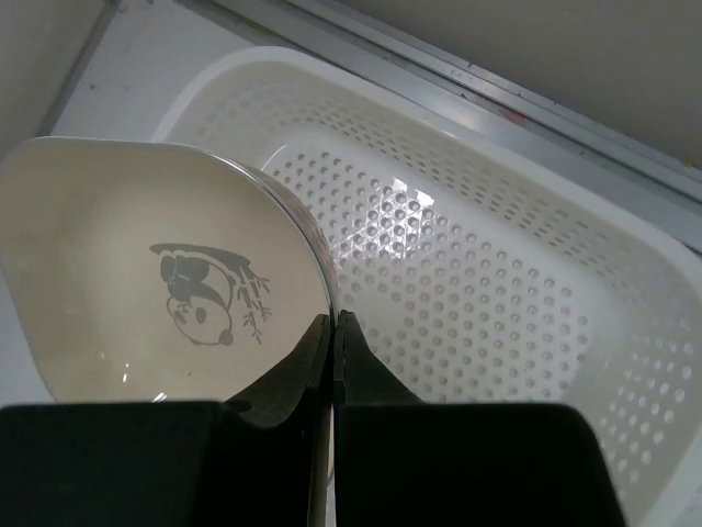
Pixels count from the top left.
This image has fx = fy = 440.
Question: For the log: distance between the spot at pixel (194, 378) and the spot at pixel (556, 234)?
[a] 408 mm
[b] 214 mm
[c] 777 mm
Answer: b

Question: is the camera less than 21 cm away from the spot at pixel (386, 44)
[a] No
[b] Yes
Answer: a

